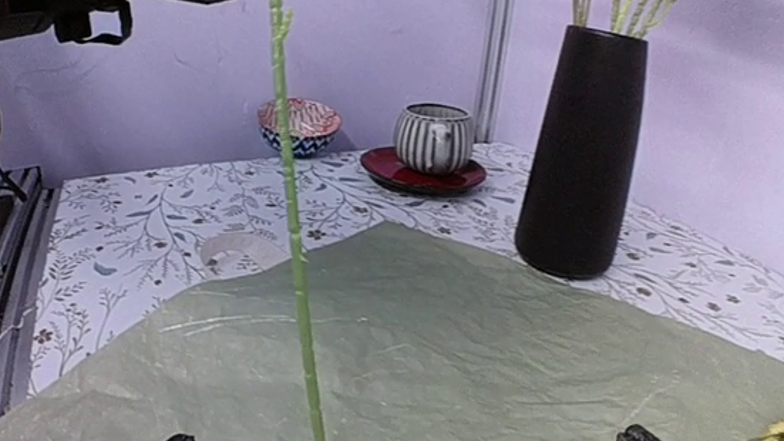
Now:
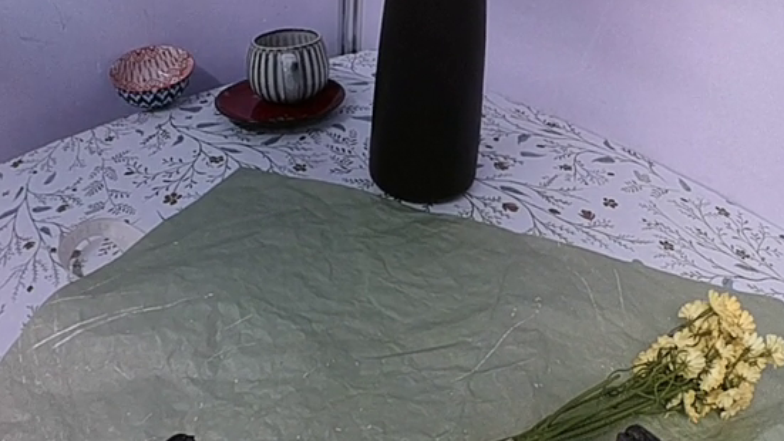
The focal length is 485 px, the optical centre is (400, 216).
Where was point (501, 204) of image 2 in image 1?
[635, 288]
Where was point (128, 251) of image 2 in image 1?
[270, 269]
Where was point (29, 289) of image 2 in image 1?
[156, 282]
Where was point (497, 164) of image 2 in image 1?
[629, 254]
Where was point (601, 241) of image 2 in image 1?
[727, 330]
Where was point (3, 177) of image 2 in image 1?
[136, 182]
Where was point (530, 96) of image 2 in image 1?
[655, 199]
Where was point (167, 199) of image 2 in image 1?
[310, 234]
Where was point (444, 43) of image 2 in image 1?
[607, 122]
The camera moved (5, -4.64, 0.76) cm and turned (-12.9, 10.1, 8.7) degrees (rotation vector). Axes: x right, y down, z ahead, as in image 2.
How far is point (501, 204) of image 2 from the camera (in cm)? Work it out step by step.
Match in image 1: (635, 288)
Lens distortion: too large to triangulate
Depth ≈ 43.2 cm
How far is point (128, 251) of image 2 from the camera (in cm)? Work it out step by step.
Match in image 1: (270, 269)
Lens distortion: too large to triangulate
Depth ≈ 32.6 cm
